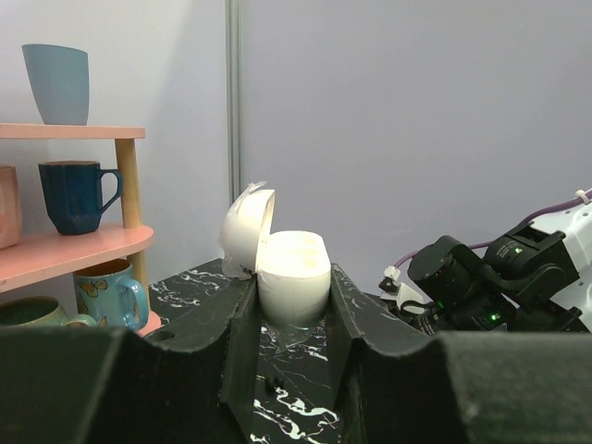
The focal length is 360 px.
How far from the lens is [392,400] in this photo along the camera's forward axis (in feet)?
0.169

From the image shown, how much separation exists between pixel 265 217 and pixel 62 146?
0.680 meters

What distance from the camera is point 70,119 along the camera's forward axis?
51.7 cm

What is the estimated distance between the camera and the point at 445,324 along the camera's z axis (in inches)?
16.75

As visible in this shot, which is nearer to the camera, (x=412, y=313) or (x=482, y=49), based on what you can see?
(x=412, y=313)

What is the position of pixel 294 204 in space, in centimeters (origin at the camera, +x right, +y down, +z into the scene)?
(-0.7, -5.5, 97.0)

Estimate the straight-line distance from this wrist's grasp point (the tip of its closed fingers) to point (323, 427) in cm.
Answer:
37.9

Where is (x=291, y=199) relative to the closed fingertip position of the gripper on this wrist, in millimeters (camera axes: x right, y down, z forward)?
(-13, -89, 823)

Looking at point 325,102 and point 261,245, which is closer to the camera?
point 261,245

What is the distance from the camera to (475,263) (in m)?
0.396

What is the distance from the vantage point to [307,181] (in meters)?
0.937

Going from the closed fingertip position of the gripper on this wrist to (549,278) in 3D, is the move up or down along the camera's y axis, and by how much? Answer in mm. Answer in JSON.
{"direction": "down", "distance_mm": 37}

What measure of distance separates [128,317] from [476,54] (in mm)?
790

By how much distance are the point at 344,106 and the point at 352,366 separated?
2.772ft

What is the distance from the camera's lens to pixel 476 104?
709 mm

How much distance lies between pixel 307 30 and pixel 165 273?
0.688m

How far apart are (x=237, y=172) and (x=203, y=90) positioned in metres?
0.238

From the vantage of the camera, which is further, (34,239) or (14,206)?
(34,239)

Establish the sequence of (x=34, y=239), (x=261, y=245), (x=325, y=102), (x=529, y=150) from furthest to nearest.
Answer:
(x=325, y=102) → (x=529, y=150) → (x=34, y=239) → (x=261, y=245)

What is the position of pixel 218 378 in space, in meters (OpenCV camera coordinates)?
(-0.013, 0.025, 0.059)

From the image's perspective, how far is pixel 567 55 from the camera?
625 millimetres

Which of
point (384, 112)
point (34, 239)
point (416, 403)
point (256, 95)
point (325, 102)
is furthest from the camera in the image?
point (256, 95)

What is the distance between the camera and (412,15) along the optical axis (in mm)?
737

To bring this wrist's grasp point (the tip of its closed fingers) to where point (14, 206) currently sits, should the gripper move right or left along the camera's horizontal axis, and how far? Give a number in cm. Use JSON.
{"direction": "left", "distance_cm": 38.5}

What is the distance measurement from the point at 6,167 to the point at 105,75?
307mm

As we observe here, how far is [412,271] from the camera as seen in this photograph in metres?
0.418

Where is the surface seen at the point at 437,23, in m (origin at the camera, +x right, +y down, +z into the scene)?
(0.281, -0.406, 0.717)
